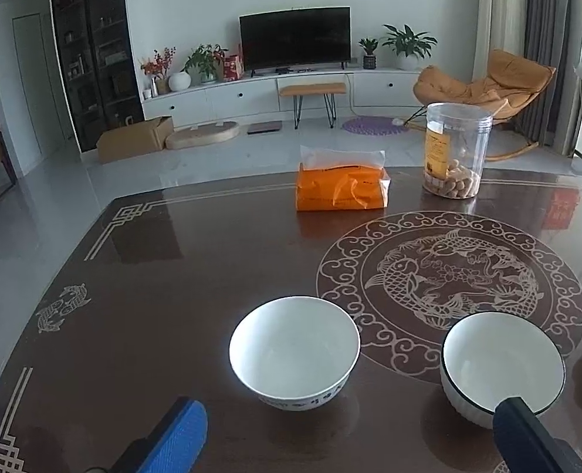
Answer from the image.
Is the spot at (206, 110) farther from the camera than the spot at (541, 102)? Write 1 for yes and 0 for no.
1
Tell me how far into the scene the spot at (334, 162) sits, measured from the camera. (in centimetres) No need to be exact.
57 centimetres
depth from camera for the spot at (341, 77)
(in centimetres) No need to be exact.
266 centimetres
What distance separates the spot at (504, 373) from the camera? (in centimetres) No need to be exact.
26 centimetres
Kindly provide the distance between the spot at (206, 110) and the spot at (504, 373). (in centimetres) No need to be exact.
298 centimetres
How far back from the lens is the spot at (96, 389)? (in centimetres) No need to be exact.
34 centimetres
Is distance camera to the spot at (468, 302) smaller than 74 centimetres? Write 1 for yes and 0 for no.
1
